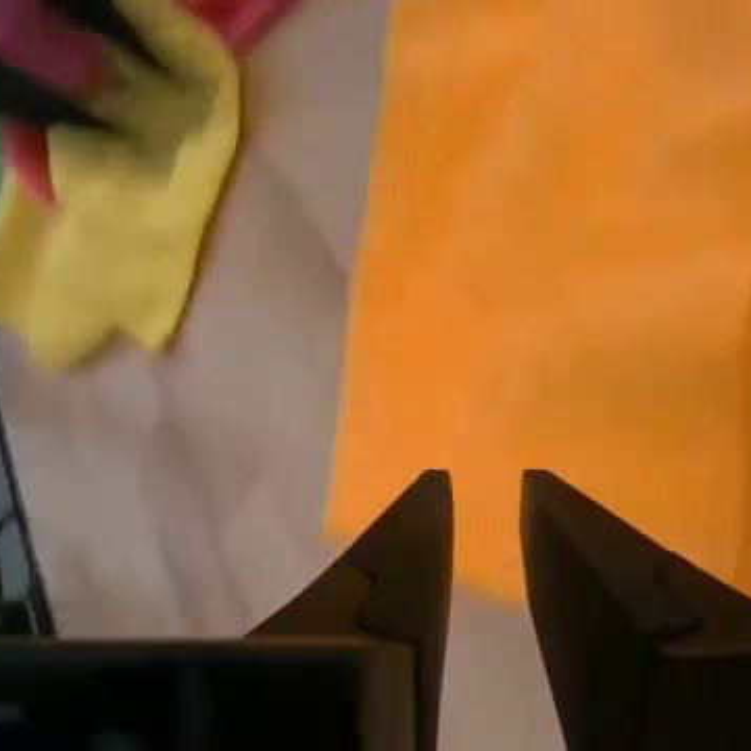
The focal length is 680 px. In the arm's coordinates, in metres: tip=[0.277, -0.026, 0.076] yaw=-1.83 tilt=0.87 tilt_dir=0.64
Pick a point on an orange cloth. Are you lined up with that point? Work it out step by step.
Orange cloth: at (610, 278)
Spot straight below the gripper: (701, 485)
Error right in the image ≈ -0.021 m
Error up in the image ≈ 0.057 m
Image right, in the arm's axes = (cos(yaw), sin(yaw)) = (cos(-1.83), sin(-1.83)) = (-0.256, -0.967)
Image up, in the arm's axes = (-sin(yaw), cos(yaw)) = (0.967, -0.256)
Move = error right * image right + error up * image up = -0.021 * (-0.256, -0.967) + 0.057 * (0.967, -0.256) = (0.060, 0.006) m
Goal = tip + move = (0.277, -0.026) + (0.060, 0.006) = (0.337, -0.020) m
Distance to move = sqrt(0.060^2 + 0.006^2) = 0.060 m
Lined up (within 0.02 m)? 0.060 >= 0.02, so no
